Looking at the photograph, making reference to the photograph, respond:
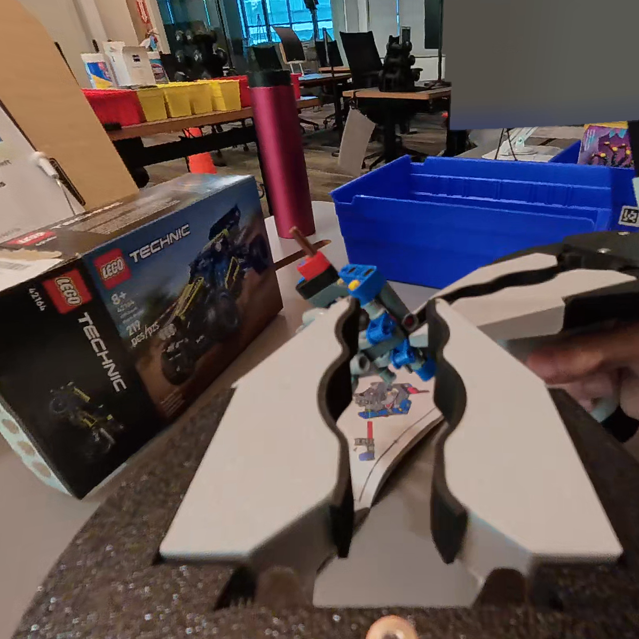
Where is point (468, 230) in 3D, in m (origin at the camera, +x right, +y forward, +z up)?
(0.155, 0.423, 0.088)

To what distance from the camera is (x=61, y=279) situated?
273mm

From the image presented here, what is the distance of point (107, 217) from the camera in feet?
1.118

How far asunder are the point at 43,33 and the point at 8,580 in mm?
406

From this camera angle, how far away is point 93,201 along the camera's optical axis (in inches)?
16.16

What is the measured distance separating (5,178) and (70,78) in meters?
0.108

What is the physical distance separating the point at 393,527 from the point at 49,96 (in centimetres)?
42.6

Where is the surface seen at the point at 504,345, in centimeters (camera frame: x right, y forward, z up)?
(8.3, 17.8, -1.2)

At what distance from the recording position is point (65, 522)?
0.953ft

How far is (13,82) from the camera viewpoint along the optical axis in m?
0.395

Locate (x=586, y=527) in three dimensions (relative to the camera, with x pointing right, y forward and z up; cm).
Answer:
(4.2, 5.8, -3.3)

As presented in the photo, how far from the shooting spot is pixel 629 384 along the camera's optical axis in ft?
0.660

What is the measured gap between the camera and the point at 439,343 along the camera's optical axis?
11.5cm

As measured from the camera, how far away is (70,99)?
16.37 inches

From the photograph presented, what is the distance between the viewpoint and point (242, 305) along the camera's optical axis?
418 mm
